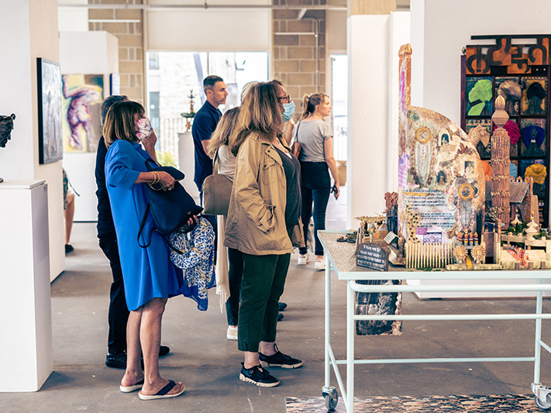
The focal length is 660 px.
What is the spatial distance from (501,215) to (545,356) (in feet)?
4.63

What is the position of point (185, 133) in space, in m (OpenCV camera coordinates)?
(-1.42, -1.15, 10.44)

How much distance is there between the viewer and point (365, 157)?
23.1ft

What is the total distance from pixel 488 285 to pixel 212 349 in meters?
2.02

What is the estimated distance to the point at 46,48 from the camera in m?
5.81

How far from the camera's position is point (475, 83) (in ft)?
16.3

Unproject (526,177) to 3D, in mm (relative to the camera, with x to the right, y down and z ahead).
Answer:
(1910, -224, 4970)

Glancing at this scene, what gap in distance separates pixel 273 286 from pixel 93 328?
1641mm

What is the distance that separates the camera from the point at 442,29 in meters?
4.99

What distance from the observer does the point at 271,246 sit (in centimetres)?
324

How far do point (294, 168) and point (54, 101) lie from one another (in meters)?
3.42

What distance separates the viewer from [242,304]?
3.33 metres

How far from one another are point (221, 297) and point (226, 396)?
0.88 m

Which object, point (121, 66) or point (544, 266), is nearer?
point (544, 266)

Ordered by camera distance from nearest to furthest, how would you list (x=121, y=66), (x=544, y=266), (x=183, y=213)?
(x=544, y=266) < (x=183, y=213) < (x=121, y=66)

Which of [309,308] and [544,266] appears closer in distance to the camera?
[544,266]

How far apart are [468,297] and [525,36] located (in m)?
2.05

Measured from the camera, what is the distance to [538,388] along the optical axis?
10.5ft

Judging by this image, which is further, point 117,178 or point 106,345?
point 106,345

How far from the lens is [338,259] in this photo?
2.82 m

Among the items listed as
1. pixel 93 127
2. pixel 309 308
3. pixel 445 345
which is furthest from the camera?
pixel 93 127

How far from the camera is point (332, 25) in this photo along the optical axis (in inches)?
538

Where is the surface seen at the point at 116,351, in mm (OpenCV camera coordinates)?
(-913, 833, 3794)
